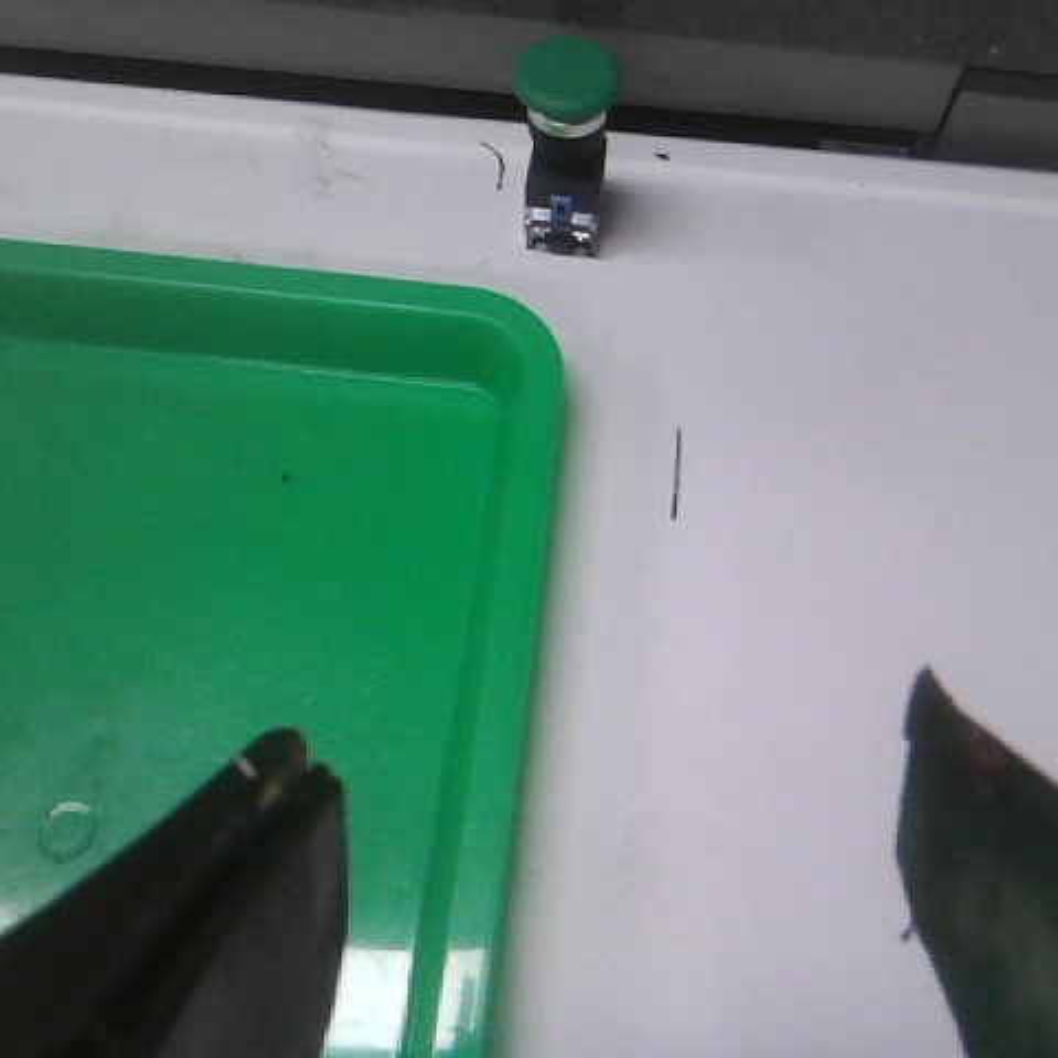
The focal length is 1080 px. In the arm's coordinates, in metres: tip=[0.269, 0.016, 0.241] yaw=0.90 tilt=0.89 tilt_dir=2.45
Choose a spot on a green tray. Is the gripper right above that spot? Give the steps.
Green tray: at (214, 505)
Where the gripper would land: (603, 1020)
Offset right in the image ≈ -0.132 m
Offset up in the image ≈ 0.161 m
Image right, in the arm's axes = (cos(yaw), sin(yaw)) = (cos(0.90), sin(0.90)) = (0.622, 0.783)
Image up, in the arm's axes = (-sin(yaw), cos(yaw)) = (-0.783, 0.622)
Move = offset right · image right + offset up · image up = -0.132 · (0.622, 0.783) + 0.161 · (-0.783, 0.622) = (-0.208, -0.003) m
Target = tip + move = (0.269, 0.016) + (-0.208, -0.003) = (0.061, 0.013) m
Length of the move = √((-0.208)² + (-0.003)²) = 0.208 m
Lined up (within 0.02 m)? 0.208 ≥ 0.02, so no
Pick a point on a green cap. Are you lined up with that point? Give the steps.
Green cap: at (567, 76)
Where the gripper would land: (603, 1020)
Offset right in the image ≈ -0.009 m
Offset up in the image ≈ 0.289 m
Image right, in the arm's axes = (cos(yaw), sin(yaw)) = (cos(0.90), sin(0.90)) = (0.622, 0.783)
Image up, in the arm's axes = (-sin(yaw), cos(yaw)) = (-0.783, 0.622)
Move = offset right · image right + offset up · image up = -0.009 · (0.622, 0.783) + 0.289 · (-0.783, 0.622) = (-0.232, 0.173) m
Target = tip + move = (0.269, 0.016) + (-0.232, 0.173) = (0.037, 0.189) m
Length of the move = √((-0.232)² + 0.173²) = 0.289 m
Lined up (within 0.02 m)? 0.289 ≥ 0.02, so no
